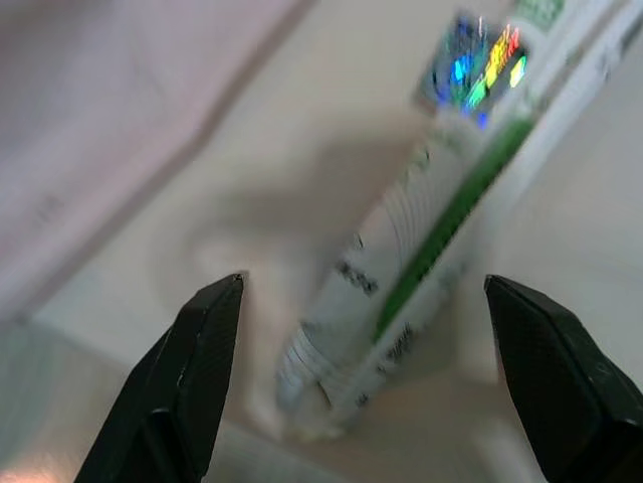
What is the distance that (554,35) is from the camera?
9.2cm

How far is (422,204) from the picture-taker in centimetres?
9.4

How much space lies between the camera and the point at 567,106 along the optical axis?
0.312 feet

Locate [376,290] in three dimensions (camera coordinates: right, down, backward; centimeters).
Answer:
(1.2, 1.2, -9.4)

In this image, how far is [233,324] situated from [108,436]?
1.46 inches

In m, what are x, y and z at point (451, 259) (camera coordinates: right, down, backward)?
(0.029, 0.005, -0.094)

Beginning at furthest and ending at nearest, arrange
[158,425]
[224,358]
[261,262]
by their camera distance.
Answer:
[261,262], [224,358], [158,425]

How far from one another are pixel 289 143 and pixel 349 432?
0.08m

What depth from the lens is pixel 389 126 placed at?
0.11m

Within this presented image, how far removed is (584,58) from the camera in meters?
0.09

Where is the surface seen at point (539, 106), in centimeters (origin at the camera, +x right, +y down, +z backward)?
(4.9, -3.0, -9.4)

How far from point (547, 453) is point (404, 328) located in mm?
37

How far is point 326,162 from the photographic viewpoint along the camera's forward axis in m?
0.11

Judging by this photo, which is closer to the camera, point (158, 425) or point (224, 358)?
point (158, 425)

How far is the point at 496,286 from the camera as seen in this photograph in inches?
4.14

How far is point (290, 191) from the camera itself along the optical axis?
0.375 feet

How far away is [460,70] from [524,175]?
0.03 m

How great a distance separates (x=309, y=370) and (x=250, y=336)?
18 mm

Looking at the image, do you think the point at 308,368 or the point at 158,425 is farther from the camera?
the point at 308,368

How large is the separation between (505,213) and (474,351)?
0.109ft

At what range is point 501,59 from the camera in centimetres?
9.3

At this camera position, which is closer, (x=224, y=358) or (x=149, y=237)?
(x=224, y=358)

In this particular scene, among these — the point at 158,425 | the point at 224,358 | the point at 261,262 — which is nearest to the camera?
the point at 158,425
